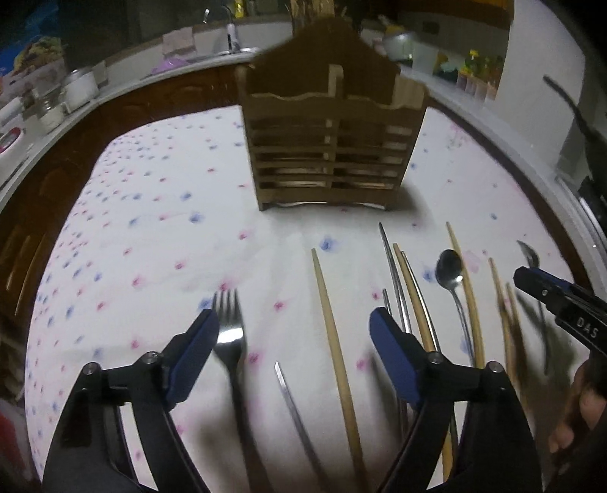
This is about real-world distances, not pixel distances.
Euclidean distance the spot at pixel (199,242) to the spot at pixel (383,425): 21.4 cm
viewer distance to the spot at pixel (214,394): 13.0 cm
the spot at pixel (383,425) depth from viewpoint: 11.6 cm
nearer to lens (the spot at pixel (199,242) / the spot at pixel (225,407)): the spot at pixel (225,407)
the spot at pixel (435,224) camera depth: 22.3 cm
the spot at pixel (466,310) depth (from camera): 16.3 cm
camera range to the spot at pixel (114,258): 19.4 cm
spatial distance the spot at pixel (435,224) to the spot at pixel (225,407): 26.1 cm
